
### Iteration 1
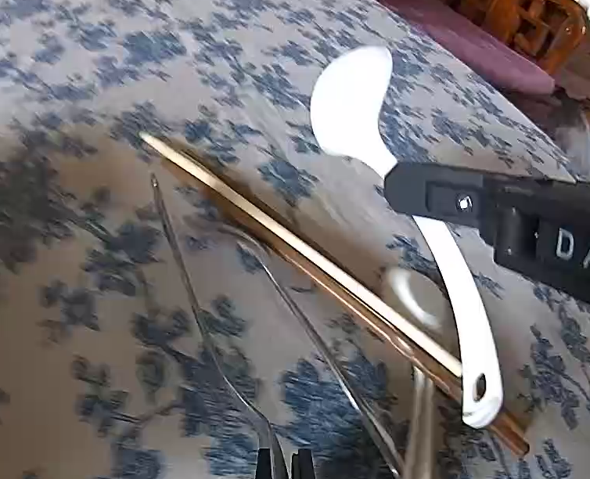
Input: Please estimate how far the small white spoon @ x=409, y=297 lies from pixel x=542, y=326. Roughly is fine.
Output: 86 mm
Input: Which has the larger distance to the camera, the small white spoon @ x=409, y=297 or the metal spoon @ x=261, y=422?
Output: The small white spoon, I'd say.

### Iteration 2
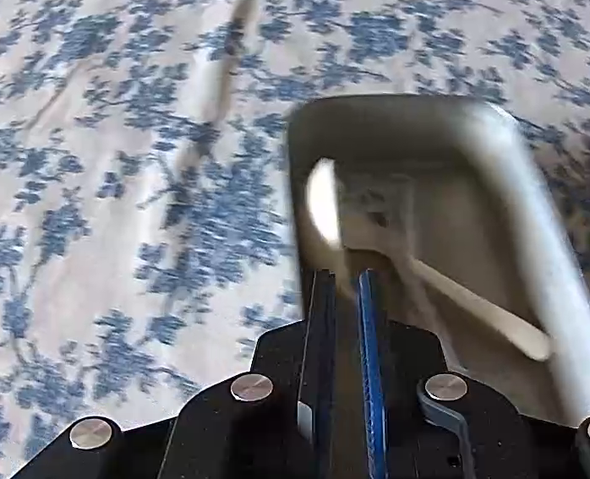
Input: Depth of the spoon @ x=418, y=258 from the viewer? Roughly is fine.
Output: 264 mm.
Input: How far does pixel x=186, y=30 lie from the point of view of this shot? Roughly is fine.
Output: Close to 372 mm.

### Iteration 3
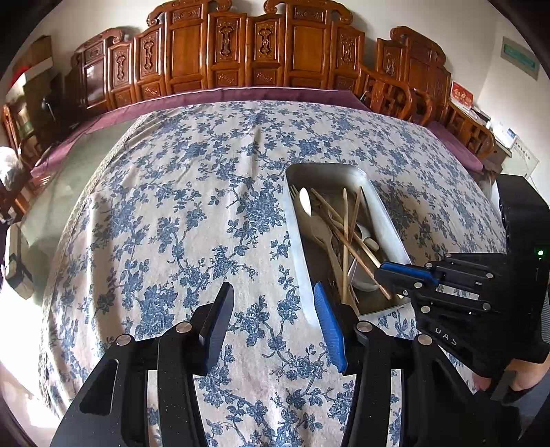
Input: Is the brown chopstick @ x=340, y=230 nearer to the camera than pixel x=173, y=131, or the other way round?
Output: It's the brown chopstick @ x=340, y=230.
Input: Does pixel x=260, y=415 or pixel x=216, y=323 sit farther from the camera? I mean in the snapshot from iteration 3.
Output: The more distant is pixel x=260, y=415.
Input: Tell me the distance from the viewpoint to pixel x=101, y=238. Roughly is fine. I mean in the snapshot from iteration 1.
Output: It's roughly 192 mm from the lens.
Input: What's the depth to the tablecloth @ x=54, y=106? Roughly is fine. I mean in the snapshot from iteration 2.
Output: It's 324 mm away.
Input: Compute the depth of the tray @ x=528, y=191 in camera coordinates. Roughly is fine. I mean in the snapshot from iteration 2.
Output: About 242 mm.
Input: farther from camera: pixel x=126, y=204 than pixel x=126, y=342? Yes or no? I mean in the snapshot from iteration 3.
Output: Yes
